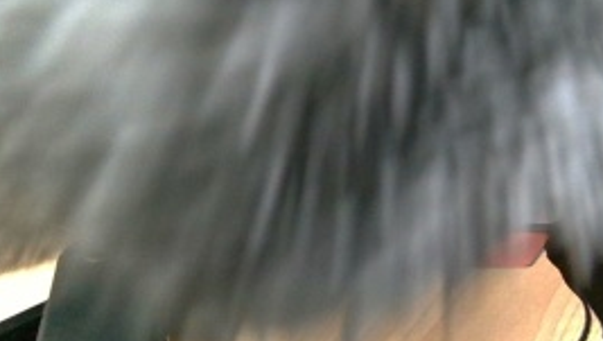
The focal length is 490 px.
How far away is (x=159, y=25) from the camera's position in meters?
0.06

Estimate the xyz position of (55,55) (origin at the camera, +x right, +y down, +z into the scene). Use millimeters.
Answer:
(-25, -12, 53)

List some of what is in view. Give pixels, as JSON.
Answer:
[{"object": "blurred fuzz", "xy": [324, 71]}]

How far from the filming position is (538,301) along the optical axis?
0.14m

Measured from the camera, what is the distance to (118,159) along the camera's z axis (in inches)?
2.19

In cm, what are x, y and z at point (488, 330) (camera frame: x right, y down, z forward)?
(5.2, 4.5, 13.4)

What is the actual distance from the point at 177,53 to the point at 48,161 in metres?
0.02

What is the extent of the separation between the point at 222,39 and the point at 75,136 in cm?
2.0

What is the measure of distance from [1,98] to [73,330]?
0.092 ft

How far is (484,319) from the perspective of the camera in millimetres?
135

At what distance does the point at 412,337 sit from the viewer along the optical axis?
0.14 m

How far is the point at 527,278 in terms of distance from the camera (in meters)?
0.14

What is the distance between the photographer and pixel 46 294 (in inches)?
5.73

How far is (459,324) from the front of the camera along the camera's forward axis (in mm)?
136

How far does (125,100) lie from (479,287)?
0.12m
